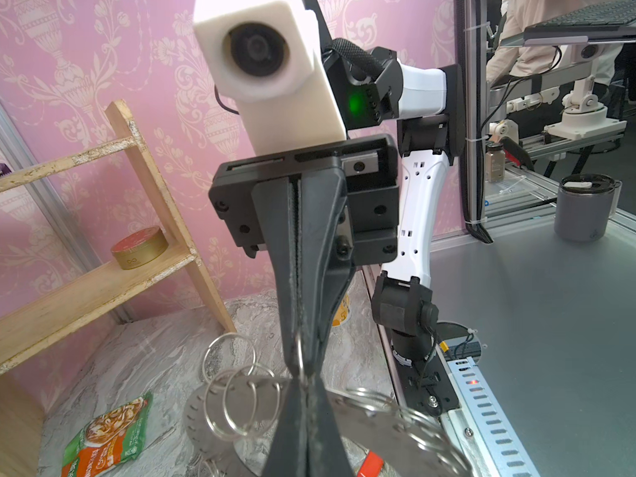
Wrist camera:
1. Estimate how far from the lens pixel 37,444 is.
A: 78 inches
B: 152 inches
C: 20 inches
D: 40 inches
C: 20 inches
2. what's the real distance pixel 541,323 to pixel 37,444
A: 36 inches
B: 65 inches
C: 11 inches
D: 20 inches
A: 36 inches
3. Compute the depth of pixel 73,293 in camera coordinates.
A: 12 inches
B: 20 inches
B: 20 inches
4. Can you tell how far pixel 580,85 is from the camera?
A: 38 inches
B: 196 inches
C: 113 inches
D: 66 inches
A: 38 inches
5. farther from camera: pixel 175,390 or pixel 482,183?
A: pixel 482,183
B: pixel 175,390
A: pixel 482,183
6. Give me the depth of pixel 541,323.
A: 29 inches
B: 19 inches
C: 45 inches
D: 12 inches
B: 19 inches
